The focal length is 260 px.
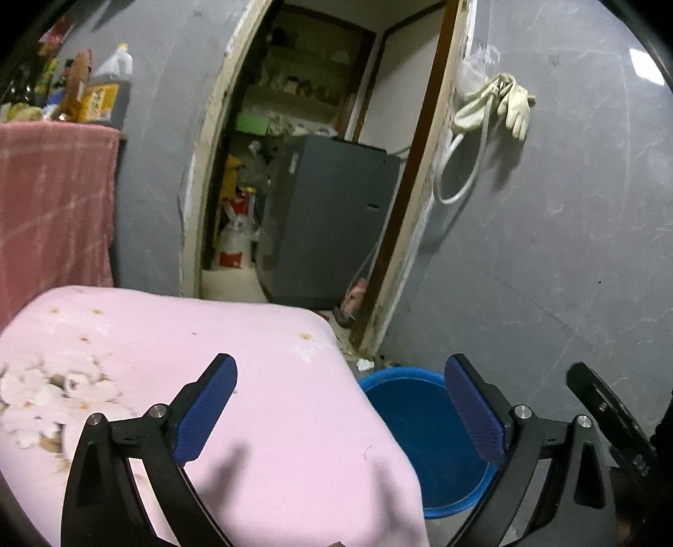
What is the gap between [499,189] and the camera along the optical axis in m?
0.672

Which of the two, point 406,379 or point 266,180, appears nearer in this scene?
point 406,379

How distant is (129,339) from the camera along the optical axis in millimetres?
208

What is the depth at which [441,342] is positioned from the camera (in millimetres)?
872

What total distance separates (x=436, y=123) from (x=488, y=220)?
0.392 metres

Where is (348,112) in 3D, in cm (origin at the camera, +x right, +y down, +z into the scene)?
(7.6, -130.2, 166.0)

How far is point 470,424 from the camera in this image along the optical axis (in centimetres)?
7.8

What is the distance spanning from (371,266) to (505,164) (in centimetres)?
82.2

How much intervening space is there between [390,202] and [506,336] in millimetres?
865

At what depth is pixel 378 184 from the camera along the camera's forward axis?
1168 mm

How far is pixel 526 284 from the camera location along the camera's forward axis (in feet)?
1.932

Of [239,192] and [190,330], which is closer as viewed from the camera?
[190,330]

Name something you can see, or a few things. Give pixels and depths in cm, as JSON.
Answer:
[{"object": "bucket", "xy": [425, 425], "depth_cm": 44.5}, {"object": "pink tablecloth", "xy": [261, 379], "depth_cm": 22.8}]

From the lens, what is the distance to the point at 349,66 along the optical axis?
4.997 feet

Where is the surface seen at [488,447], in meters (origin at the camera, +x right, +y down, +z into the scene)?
(0.050, 0.054, 0.062)

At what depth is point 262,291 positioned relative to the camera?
141.5cm

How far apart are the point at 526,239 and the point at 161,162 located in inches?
40.01

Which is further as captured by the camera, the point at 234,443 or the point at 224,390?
the point at 234,443
